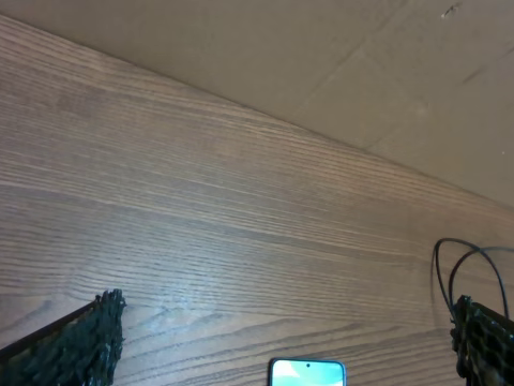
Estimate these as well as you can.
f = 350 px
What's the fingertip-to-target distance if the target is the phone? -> 30 centimeters.
